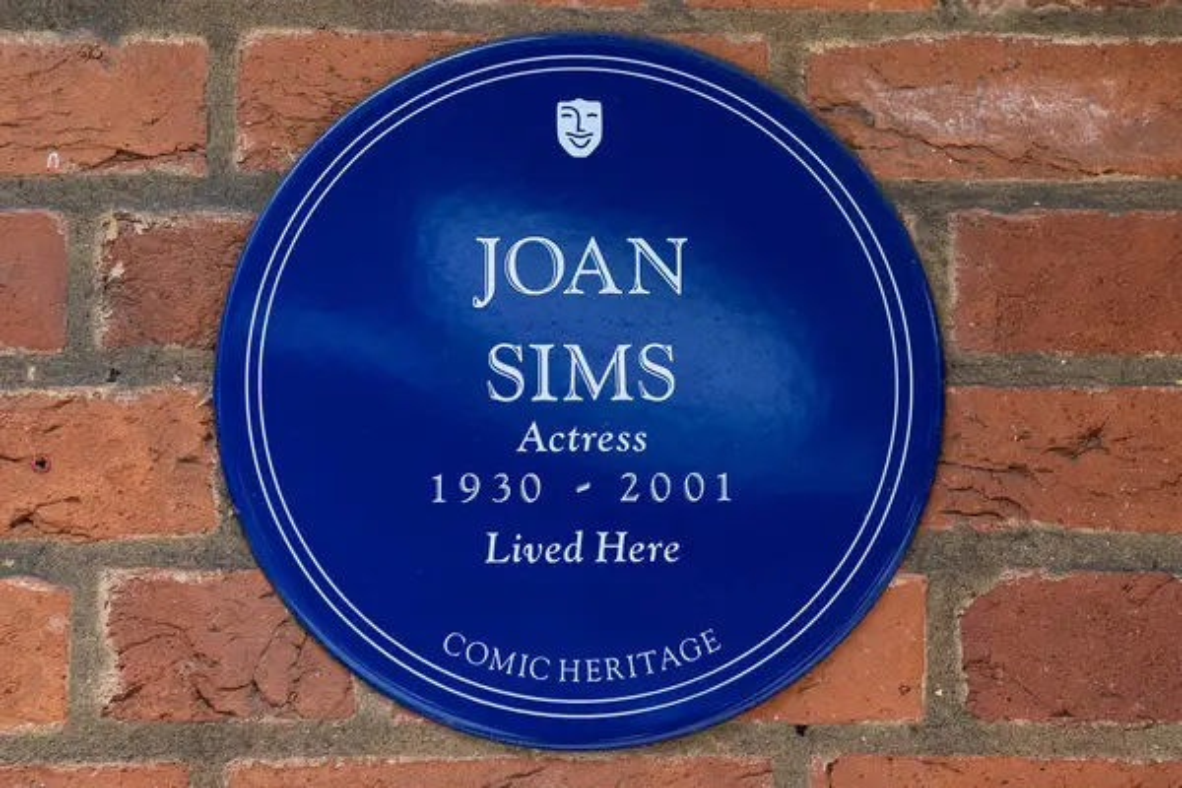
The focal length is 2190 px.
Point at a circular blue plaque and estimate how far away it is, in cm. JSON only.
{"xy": [582, 391], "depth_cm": 89.0}
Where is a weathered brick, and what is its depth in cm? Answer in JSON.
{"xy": [361, 75], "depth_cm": 89.5}
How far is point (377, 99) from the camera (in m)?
0.887
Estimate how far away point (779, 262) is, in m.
0.894
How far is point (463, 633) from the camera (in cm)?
88.4
